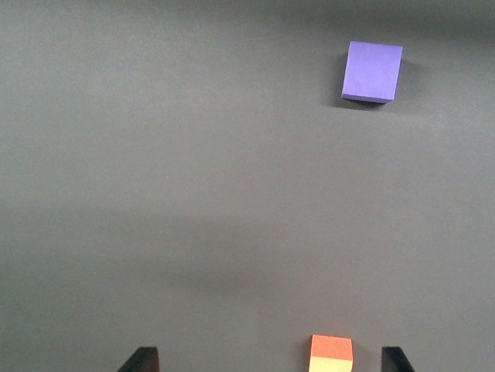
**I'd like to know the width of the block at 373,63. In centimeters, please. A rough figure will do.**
6

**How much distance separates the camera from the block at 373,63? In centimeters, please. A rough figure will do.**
44

